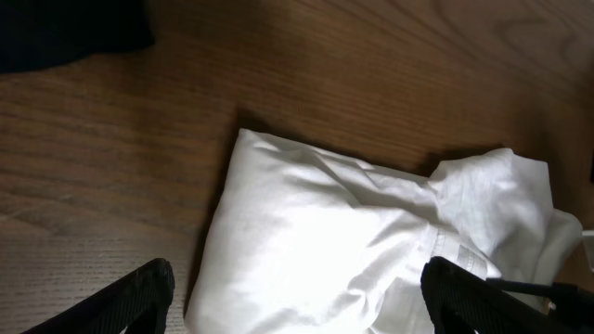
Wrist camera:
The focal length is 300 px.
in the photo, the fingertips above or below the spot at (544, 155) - below
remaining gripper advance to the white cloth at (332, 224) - 10.6 cm
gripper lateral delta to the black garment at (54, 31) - left 13.4 cm
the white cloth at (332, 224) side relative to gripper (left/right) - right
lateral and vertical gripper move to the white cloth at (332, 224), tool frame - right 2.4 cm, down 6.0 cm
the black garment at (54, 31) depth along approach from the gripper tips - 10.8 cm
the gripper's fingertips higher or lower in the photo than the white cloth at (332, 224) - lower
